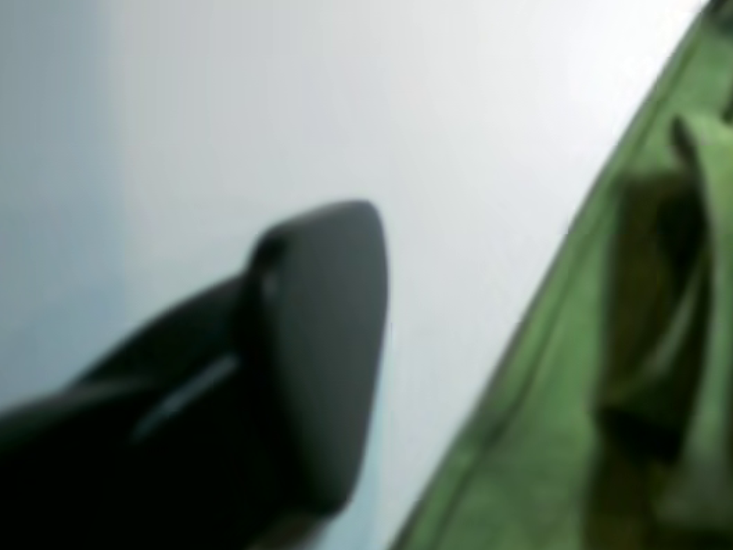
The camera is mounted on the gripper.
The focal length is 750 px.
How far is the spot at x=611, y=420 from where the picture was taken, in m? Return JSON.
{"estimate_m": 0.101}

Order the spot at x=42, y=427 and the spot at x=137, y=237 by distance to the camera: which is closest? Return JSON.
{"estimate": "spot at x=42, y=427"}

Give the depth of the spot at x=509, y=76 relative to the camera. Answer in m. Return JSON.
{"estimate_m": 0.125}

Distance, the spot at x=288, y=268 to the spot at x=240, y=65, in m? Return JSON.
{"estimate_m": 0.058}

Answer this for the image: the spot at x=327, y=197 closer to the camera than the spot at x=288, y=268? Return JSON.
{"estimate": false}

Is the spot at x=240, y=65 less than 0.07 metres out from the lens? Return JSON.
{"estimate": false}

